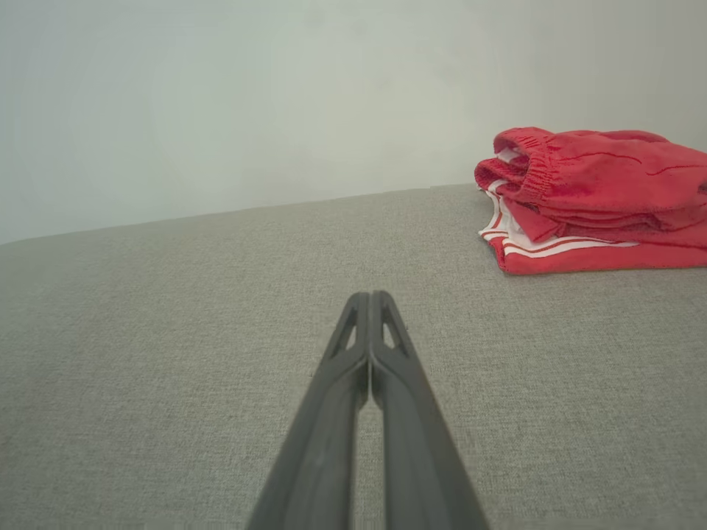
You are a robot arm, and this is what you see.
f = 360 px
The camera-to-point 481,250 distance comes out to 28.7 centimeters.
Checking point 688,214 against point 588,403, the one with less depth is point 588,403.
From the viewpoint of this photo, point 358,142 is 59.1 centimeters away.
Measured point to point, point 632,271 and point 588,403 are 12.7 centimeters apart.
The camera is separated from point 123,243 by 42.9 centimeters.
